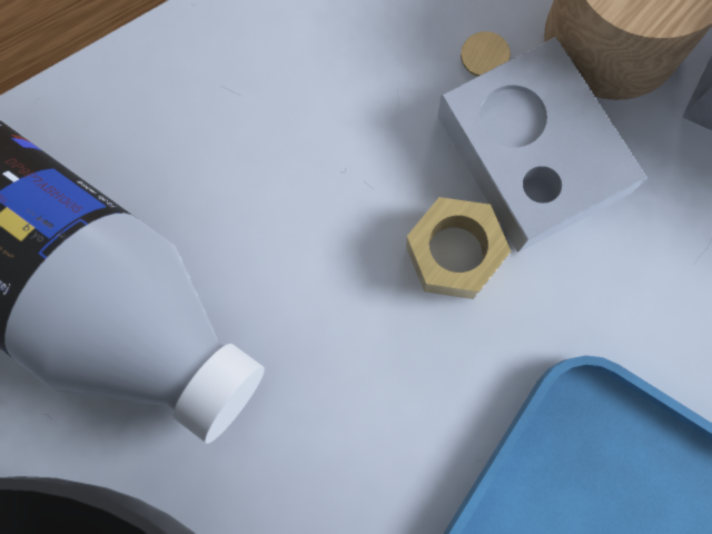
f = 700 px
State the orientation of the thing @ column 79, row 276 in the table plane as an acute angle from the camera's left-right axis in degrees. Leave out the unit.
35
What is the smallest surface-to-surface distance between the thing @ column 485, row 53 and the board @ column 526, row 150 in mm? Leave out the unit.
4
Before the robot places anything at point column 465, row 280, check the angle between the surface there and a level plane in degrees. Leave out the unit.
0
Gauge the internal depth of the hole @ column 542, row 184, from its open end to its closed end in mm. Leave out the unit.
13
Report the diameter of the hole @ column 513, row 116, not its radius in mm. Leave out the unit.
24
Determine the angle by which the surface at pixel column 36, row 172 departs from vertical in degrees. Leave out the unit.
40
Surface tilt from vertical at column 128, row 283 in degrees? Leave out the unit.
51
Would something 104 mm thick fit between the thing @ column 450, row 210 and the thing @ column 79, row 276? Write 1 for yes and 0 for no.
0
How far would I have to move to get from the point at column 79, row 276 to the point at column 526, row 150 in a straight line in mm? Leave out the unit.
156
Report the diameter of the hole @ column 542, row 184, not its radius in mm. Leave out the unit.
14
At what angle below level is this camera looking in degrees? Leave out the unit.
78
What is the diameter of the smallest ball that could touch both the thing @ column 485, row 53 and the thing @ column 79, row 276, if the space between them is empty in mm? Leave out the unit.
133
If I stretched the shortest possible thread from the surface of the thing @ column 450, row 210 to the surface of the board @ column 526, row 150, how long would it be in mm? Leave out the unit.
4
